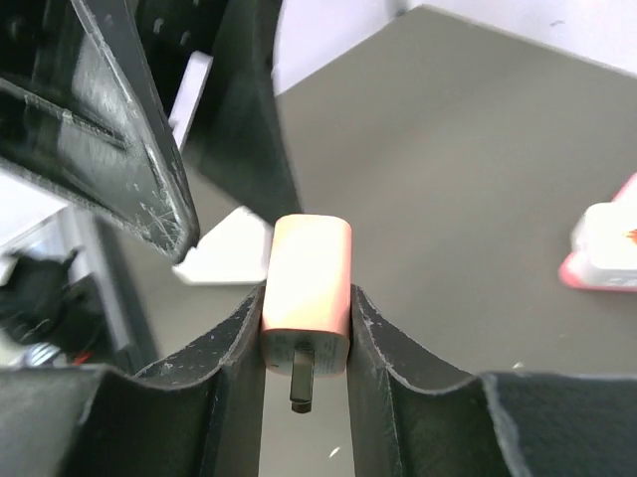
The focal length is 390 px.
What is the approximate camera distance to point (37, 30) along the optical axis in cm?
11.5

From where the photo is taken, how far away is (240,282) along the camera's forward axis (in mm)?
496

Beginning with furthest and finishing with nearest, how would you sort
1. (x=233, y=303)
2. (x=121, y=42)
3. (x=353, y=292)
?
1. (x=233, y=303)
2. (x=353, y=292)
3. (x=121, y=42)

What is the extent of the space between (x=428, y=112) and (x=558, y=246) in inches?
10.88

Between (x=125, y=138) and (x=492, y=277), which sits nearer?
(x=125, y=138)

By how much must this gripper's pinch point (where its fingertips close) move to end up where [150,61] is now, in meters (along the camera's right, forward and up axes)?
(-0.065, 0.009, 0.094)

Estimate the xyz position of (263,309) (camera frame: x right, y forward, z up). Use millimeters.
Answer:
(-17, 118, -21)

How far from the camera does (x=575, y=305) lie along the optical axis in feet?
1.213

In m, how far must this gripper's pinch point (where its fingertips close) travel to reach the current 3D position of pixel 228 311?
0.353

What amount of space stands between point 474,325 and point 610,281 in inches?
4.75

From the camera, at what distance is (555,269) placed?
1.295 feet

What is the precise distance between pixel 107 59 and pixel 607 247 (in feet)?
1.156

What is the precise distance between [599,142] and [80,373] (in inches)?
22.74

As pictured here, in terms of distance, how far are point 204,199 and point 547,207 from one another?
471 mm

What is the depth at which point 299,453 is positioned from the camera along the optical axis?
81 mm

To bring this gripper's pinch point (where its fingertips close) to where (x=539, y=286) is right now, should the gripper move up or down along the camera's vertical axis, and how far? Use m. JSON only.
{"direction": "down", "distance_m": 0.025}

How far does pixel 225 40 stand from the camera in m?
0.172

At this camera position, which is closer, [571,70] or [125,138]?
[125,138]

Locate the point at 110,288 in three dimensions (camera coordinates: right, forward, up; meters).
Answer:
(-0.296, 0.552, -0.067)

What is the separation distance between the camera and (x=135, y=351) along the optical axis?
0.486 metres

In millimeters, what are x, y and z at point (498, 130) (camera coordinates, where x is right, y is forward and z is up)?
(242, 521, 150)

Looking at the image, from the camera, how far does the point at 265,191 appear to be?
0.172 m

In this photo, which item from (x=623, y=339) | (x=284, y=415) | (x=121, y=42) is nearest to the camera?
(x=284, y=415)

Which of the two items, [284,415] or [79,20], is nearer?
[284,415]

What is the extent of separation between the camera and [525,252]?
41.4 centimetres

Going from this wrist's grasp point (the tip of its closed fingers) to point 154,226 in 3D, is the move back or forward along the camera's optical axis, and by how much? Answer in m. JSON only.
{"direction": "back", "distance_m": 0.038}

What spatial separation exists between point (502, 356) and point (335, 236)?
30.8 centimetres
